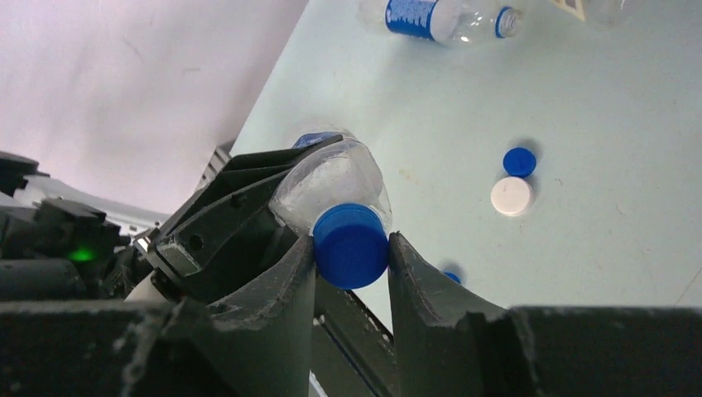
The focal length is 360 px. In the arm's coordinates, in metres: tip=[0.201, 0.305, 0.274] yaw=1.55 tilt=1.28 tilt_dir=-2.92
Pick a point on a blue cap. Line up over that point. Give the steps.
Blue cap: at (352, 246)
Where the gripper would land: (524, 279)
Offset right in the picture ≈ 0.010 m (as if seen from straight overhead; perspective puts the point's pixel left of the landing spot)
Offset up in the picture ≈ -0.005 m (as if seen from straight overhead; perspective puts the point's pixel above the landing spot)
Picture right, in the arm's axes = (cos(yaw), sin(yaw)) = (cos(1.55), sin(1.55)) = (0.021, 1.000)
Picture up, in the arm's axes = (-sin(yaw), cos(yaw)) = (-1.000, 0.021)
Move = offset right * picture right + offset up * picture up = 0.010 * (0.021, 1.000) + (-0.005) * (-1.000, 0.021) = (0.005, 0.010) m
New position = tip + move = (0.201, 0.305) + (0.005, 0.010) = (0.206, 0.315) m
Length of the move = sqrt(0.005^2 + 0.010^2) = 0.011 m
Lined up to begin with (within 0.02 m)? 0.011 < 0.02, so yes
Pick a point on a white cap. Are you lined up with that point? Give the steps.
White cap: at (512, 193)
Where the gripper would land: (524, 279)
Offset right in the picture ≈ 0.004 m
Offset up in the picture ≈ 0.083 m
Picture right, in the arm's axes = (cos(yaw), sin(yaw)) = (cos(1.55), sin(1.55)) = (0.021, 1.000)
Picture up, in the arm's axes = (-sin(yaw), cos(yaw)) = (-1.000, 0.021)
Move = offset right * picture right + offset up * picture up = 0.004 * (0.021, 1.000) + 0.083 * (-1.000, 0.021) = (-0.083, 0.006) m
New position = tip + move = (0.201, 0.305) + (-0.083, 0.006) = (0.118, 0.311) m
Length of the move = sqrt((-0.083)^2 + 0.006^2) = 0.083 m
Lined up (within 0.02 m)? 0.083 >= 0.02, so no
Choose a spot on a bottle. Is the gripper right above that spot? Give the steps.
Bottle: at (454, 22)
Where the gripper would land: (524, 279)
Offset right in the picture ≈ -0.022 m
Offset up in the picture ≈ 0.288 m
Picture right, in the arm's axes = (cos(yaw), sin(yaw)) = (cos(1.55), sin(1.55)) = (0.021, 1.000)
Picture up, in the arm's axes = (-sin(yaw), cos(yaw)) = (-1.000, 0.021)
Move = offset right * picture right + offset up * picture up = -0.022 * (0.021, 1.000) + 0.288 * (-1.000, 0.021) = (-0.288, -0.016) m
New position = tip + move = (0.201, 0.305) + (-0.288, -0.016) = (-0.087, 0.289) m
Length of the move = sqrt((-0.288)^2 + (-0.016)^2) = 0.288 m
Lined up (within 0.02 m)? 0.288 >= 0.02, so no
